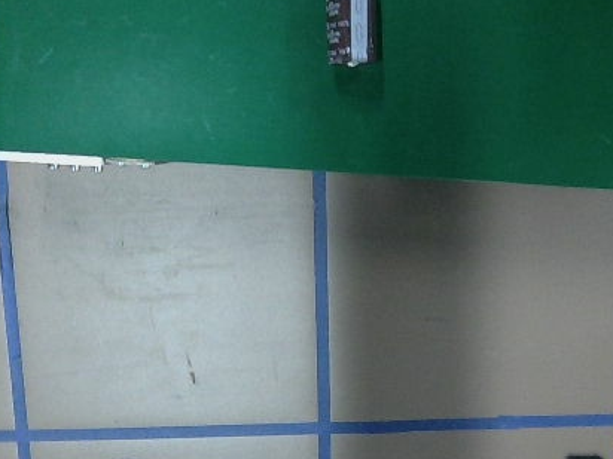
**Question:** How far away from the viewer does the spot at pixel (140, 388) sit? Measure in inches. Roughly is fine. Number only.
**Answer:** 22

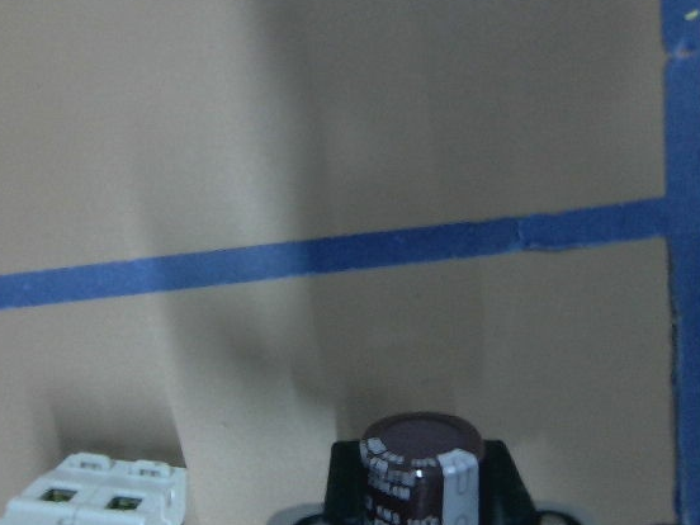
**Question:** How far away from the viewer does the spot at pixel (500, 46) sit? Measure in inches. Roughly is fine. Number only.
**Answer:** 6

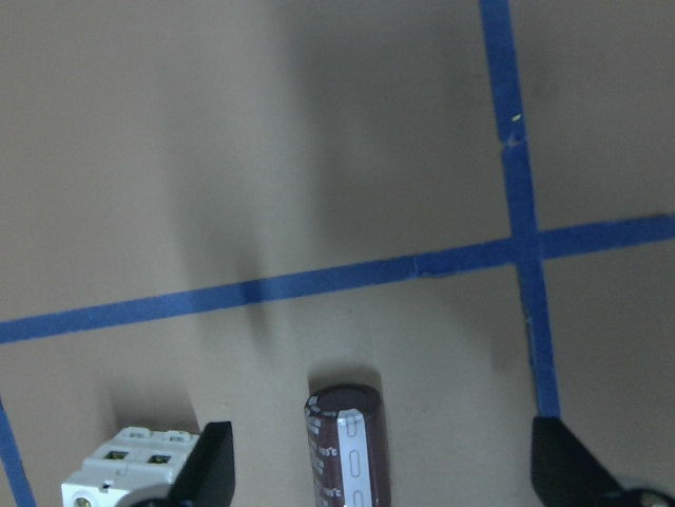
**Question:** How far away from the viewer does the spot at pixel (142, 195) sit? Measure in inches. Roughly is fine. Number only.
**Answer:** 8

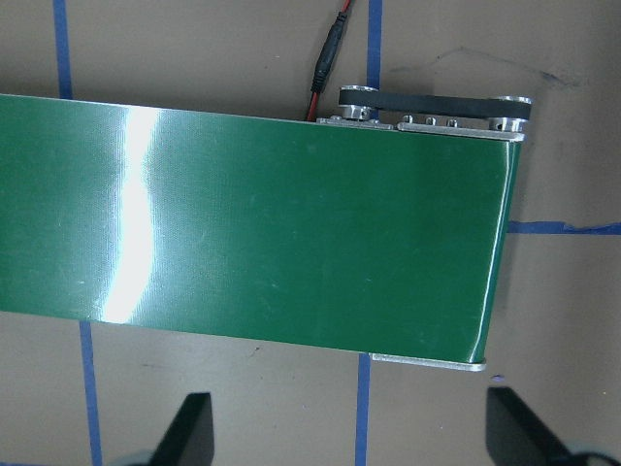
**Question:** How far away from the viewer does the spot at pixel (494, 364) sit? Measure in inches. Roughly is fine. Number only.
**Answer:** 15

